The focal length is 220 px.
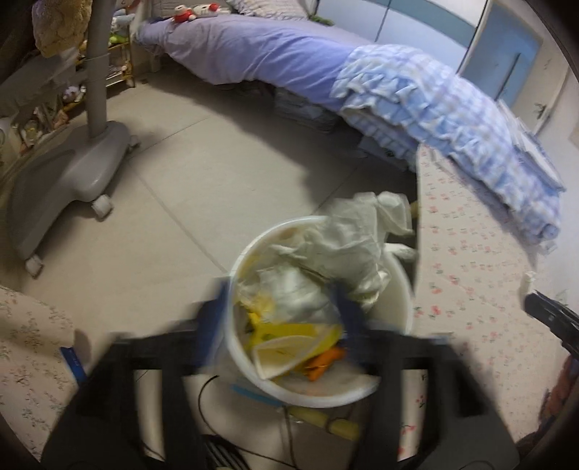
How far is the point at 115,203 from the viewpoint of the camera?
0.525 m

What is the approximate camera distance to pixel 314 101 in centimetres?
57.2

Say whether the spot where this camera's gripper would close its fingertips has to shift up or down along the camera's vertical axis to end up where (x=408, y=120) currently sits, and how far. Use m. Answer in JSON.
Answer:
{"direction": "up", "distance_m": 0.265}

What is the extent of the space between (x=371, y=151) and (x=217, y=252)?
0.733 meters

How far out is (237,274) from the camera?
0.191 metres

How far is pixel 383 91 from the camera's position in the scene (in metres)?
0.369

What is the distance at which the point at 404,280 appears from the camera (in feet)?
0.666

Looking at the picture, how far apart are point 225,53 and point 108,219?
0.703m

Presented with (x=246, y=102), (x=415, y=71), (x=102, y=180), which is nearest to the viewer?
(x=415, y=71)

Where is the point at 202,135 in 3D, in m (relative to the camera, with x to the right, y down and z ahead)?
(-0.289, -0.343, 0.738)

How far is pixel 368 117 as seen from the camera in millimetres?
461

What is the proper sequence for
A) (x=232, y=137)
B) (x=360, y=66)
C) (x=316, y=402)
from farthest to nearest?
(x=232, y=137)
(x=360, y=66)
(x=316, y=402)

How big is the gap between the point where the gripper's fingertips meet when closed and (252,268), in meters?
0.087

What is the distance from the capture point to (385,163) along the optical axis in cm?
84.7

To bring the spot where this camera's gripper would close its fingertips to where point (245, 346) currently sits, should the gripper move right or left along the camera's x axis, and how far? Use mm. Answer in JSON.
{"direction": "left", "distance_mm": 28}

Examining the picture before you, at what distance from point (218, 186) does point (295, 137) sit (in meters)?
0.381

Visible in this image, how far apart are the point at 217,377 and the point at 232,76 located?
0.950 metres

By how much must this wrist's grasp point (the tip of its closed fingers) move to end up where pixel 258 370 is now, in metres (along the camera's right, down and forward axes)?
(-0.016, 0.073, 0.012)

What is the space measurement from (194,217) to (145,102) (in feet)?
2.666

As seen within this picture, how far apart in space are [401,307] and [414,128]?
388mm

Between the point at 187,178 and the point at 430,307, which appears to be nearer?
the point at 430,307

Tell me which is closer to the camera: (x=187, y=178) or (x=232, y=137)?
(x=187, y=178)

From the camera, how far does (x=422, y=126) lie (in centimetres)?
36.7

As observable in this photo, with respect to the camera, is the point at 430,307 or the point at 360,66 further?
the point at 360,66

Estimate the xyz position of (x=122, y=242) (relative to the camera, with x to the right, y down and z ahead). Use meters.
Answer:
(-0.410, 0.037, 0.473)

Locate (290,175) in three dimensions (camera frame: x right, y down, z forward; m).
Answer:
(0.029, -0.167, 0.694)

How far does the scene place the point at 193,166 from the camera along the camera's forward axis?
0.647 meters
